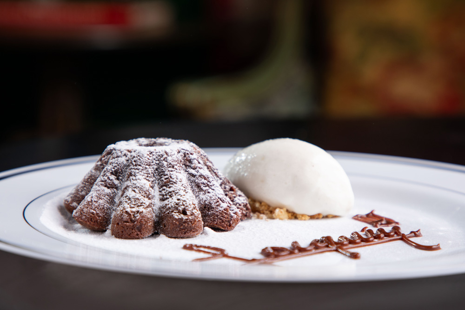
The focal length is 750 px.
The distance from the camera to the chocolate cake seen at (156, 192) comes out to 13.3 inches.
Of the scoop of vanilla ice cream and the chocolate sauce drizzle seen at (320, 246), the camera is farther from the scoop of vanilla ice cream.
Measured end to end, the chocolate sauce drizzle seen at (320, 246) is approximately 4.3 inches.
